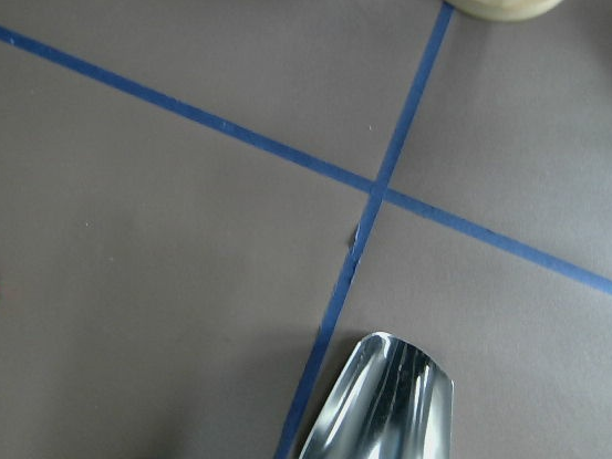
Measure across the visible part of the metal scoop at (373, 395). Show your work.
Real span ≈ 8.6 cm
Endpoints: (330, 395), (452, 395)
Span in pixels = 452 - 330 = 122 px
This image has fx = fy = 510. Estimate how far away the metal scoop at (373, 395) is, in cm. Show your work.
Depth = focal length · real span / span in pixels = 510 · 8.6 / 122 = 36.0 cm
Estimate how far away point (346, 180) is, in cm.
37.5
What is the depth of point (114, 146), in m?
0.36
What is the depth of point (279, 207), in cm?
36.8
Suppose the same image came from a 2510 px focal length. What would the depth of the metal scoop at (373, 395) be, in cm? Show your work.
Depth = focal length · real span / span in pixels = 2510 · 8.6 / 122 = 176.9 cm
